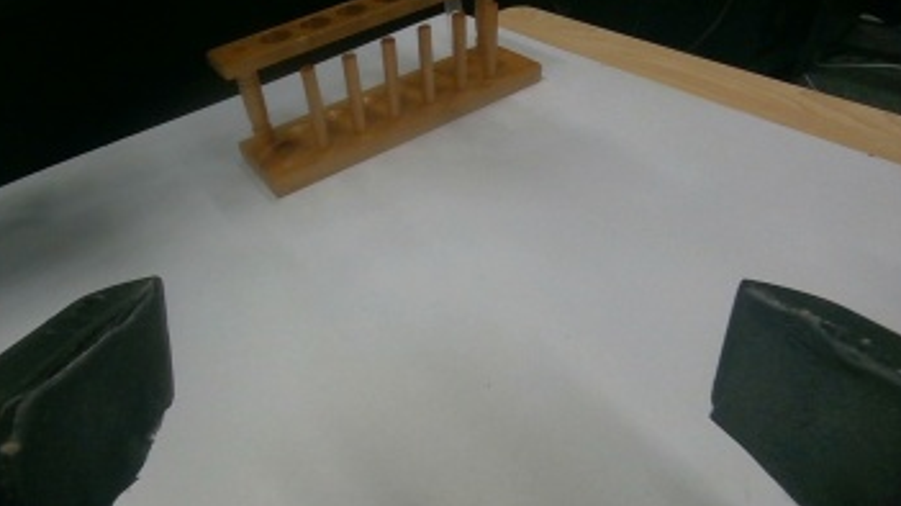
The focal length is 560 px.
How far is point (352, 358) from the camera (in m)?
0.276
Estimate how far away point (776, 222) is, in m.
0.305
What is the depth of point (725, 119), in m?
0.383
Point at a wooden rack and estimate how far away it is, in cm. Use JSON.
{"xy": [296, 152], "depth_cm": 39.8}
